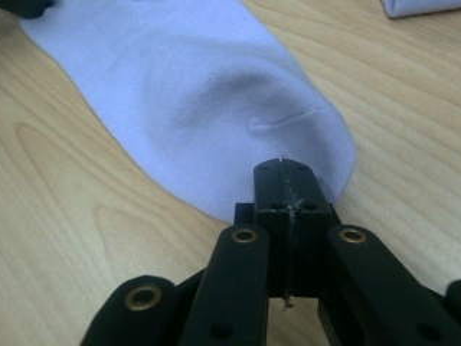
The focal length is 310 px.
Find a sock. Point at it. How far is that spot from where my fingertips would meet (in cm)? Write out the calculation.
Where the fingertips would meet: pixel (273, 191), depth ≈ 11.2 cm
Sock: pixel (203, 97), depth ≈ 11.4 cm
Ahead = object depth − fingertip depth = 11.4 − 11.2 = 0.2 cm
Right of the fingertips ≈ -2.5 cm
Down from the fingertips ≈ -3.4 cm
Total distance = √(ahead² + right² + down²) = √(0.2² + (-2.5)² + (-3.4)²) = 4.2 cm
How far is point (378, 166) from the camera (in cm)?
11.5
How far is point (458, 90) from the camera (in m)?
0.124
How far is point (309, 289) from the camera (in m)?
0.078
